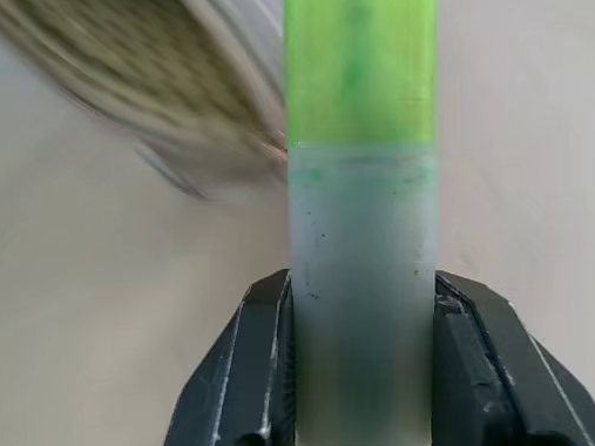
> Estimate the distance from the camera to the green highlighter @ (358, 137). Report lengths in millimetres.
around 71 mm
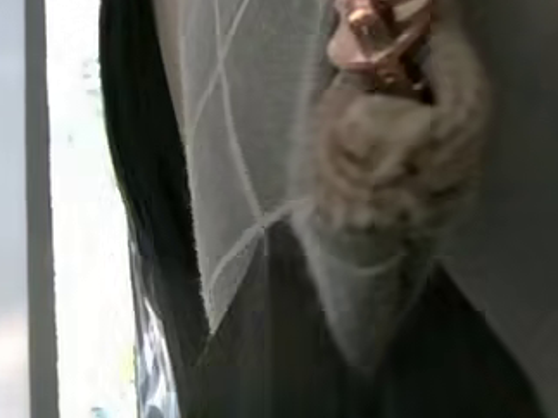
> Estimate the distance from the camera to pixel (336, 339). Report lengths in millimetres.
around 64 mm
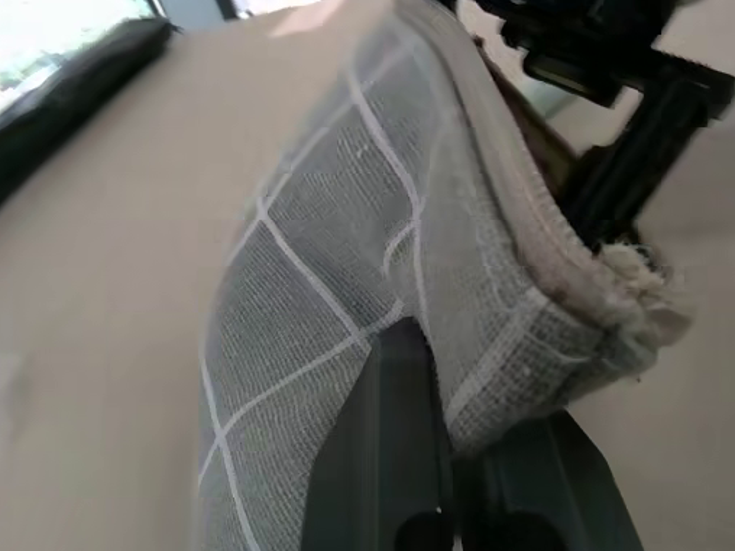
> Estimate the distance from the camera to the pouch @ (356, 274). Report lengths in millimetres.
around 110 mm
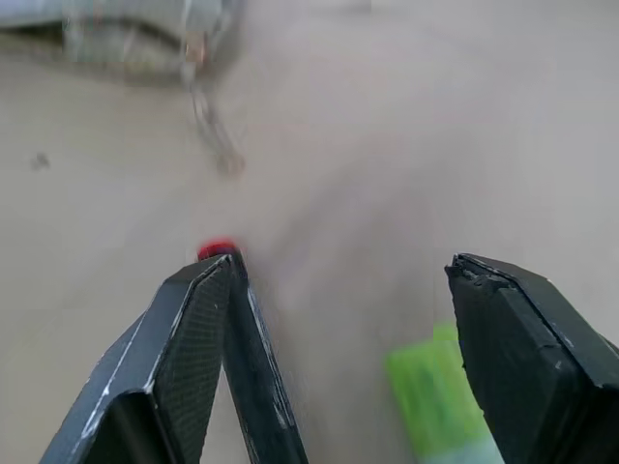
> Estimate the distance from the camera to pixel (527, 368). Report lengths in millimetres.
around 64 mm
